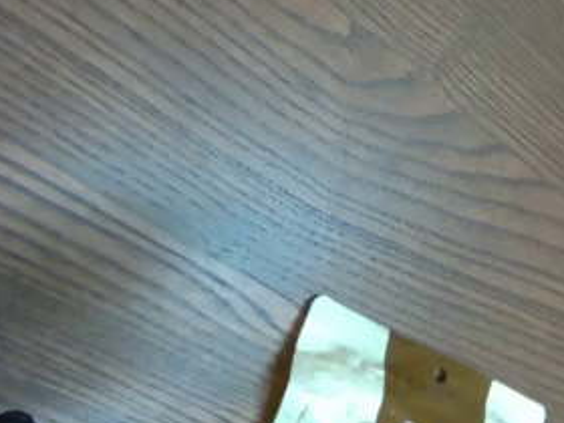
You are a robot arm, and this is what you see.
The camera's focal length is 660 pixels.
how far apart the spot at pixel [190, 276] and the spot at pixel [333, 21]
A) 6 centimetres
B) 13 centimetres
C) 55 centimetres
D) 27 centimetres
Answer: B
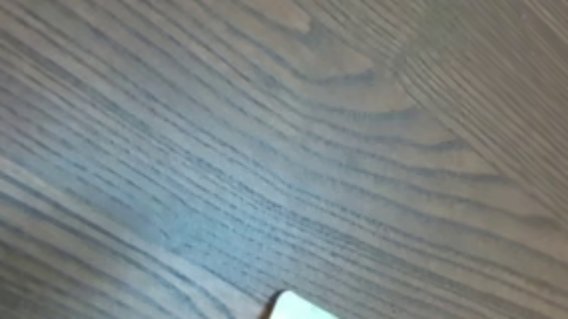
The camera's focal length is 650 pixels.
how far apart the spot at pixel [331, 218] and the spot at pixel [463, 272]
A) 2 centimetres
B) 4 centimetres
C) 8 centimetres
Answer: C
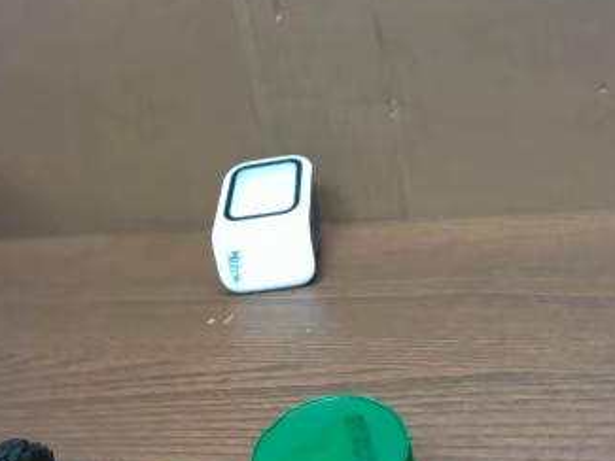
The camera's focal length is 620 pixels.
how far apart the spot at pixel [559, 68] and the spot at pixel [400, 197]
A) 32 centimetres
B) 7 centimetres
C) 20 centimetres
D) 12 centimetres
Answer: C
